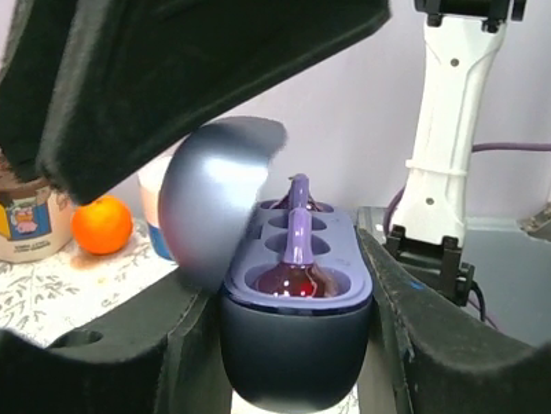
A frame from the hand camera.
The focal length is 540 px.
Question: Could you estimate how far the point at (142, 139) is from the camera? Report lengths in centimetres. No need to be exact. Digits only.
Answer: 10

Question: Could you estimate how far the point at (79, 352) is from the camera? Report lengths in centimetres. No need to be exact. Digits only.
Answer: 7

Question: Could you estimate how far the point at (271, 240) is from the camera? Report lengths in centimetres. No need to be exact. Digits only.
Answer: 10

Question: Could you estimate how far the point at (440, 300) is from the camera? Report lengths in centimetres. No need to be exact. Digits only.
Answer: 9

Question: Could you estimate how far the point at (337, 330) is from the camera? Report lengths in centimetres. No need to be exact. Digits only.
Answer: 9

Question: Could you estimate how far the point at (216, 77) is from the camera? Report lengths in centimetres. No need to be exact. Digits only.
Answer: 11

